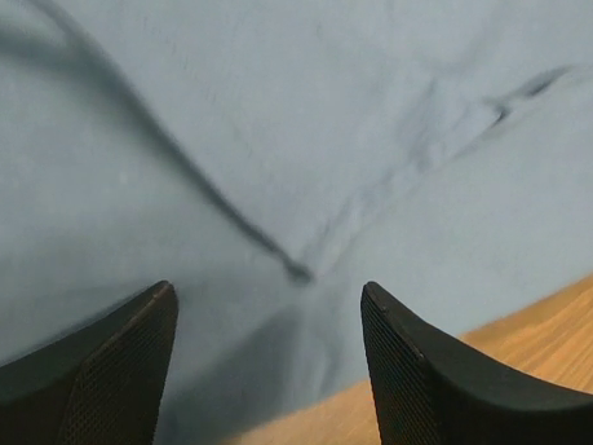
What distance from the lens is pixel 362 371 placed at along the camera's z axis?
0.183 m

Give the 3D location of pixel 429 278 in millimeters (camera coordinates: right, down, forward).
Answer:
(53, 23, 204)

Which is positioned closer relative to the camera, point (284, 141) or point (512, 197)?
point (284, 141)

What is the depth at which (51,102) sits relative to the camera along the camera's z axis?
0.470 feet

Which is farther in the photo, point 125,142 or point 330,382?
point 330,382

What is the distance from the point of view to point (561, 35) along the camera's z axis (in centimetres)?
28.4

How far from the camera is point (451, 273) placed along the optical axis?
210mm

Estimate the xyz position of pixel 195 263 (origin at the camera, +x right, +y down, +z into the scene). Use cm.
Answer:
(-3.2, 1.3, 15.7)

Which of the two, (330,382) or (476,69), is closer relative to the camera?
(330,382)

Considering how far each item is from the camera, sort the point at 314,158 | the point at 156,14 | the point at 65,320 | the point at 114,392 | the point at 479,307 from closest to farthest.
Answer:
the point at 114,392
the point at 65,320
the point at 156,14
the point at 314,158
the point at 479,307

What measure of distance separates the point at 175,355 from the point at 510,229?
16.5 centimetres

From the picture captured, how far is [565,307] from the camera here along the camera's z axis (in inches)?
9.90

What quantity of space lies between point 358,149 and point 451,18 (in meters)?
0.092

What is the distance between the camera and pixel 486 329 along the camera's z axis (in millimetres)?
220

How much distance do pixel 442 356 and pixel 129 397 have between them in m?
0.065

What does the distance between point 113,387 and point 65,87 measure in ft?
0.303

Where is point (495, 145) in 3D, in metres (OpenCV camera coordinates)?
(0.093, -0.036, 0.239)

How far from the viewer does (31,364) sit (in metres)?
0.087

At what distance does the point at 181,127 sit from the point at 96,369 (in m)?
0.092

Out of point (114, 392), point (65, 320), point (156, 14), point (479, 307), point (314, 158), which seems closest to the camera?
point (114, 392)

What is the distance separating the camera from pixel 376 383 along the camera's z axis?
125mm

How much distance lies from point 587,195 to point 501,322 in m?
0.100

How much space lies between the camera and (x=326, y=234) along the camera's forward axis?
18.2 cm
